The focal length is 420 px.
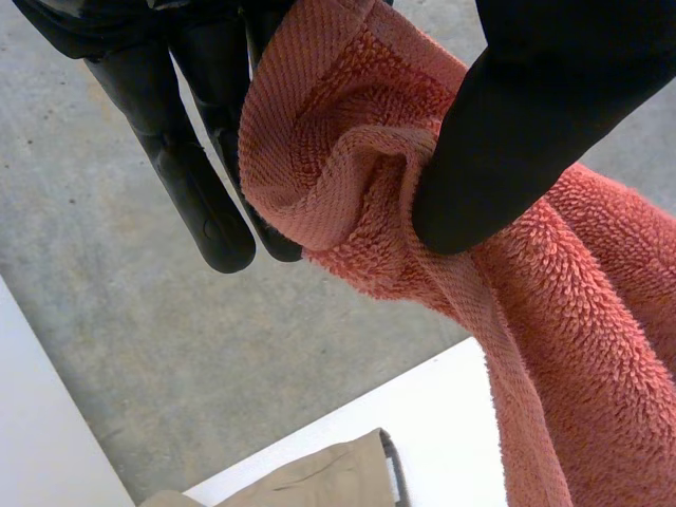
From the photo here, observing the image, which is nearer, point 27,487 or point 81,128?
point 27,487

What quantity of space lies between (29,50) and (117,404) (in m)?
0.511

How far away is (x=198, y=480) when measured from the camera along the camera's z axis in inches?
25.74

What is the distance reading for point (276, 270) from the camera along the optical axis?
657 mm

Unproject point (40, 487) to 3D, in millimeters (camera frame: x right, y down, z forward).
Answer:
(-348, 269, 480)

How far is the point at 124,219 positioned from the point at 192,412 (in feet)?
1.027

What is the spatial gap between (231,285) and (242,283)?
0.016 meters

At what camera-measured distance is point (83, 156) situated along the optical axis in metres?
0.581

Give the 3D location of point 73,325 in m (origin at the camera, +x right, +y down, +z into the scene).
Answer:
(-0.384, 0.100, 0.594)

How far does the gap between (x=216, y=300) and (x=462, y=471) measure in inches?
16.18

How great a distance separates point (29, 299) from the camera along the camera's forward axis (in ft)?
1.898

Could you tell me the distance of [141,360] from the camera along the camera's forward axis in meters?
0.620

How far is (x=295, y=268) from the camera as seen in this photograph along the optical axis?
66.4cm

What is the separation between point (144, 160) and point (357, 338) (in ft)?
1.416

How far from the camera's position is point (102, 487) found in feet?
1.892

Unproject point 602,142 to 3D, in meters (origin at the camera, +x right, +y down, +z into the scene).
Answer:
(0.505, -0.221, 0.787)

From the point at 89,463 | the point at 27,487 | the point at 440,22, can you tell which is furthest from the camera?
the point at 440,22

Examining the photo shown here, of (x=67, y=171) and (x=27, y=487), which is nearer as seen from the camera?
(x=27, y=487)

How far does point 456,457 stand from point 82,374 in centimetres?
53.0

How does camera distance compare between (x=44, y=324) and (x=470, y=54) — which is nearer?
(x=44, y=324)

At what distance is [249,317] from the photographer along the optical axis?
2.143ft

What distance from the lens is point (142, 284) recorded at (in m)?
0.612

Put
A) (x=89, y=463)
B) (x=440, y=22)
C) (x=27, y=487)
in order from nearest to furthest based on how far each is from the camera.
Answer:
(x=27, y=487)
(x=89, y=463)
(x=440, y=22)
